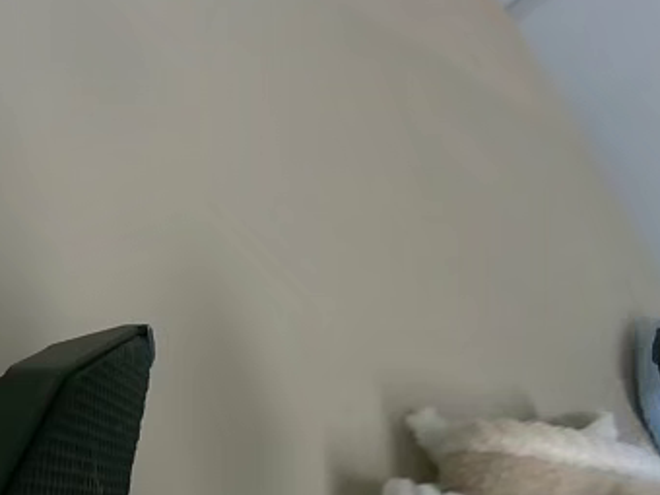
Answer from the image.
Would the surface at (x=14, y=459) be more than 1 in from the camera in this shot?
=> yes
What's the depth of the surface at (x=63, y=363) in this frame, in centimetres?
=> Its depth is about 7.7 cm.
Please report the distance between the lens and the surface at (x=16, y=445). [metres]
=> It's 0.064 m away.
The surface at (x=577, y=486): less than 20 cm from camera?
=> no
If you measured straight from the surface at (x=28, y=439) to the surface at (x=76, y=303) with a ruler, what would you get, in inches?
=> Close to 4.4 in.
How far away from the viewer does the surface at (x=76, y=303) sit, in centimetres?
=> It's roughly 17.3 cm from the lens.
